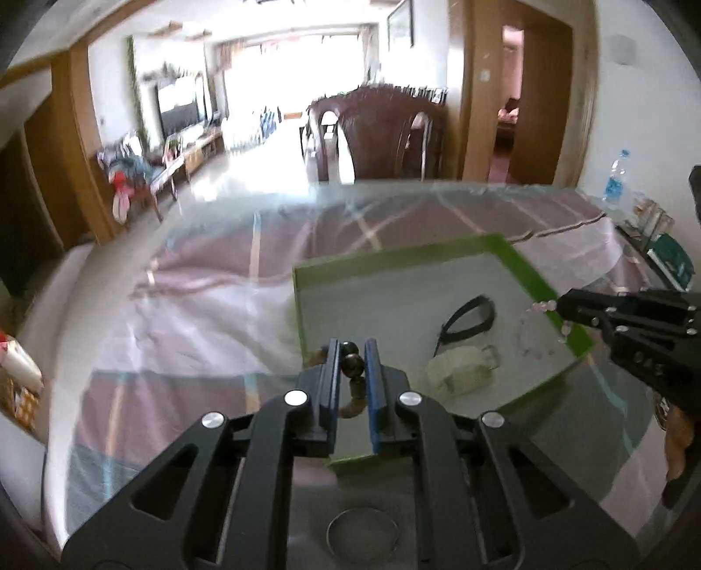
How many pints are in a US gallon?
There are 8 pints in a US gallon.
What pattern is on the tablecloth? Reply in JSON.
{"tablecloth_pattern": "plaid"}
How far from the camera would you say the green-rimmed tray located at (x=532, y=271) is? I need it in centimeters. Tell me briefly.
Approximately 27.3 cm.
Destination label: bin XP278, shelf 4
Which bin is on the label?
Bin XP278
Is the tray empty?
No, it holds several items.
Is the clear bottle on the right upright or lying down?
The clear bottle is standing upright.
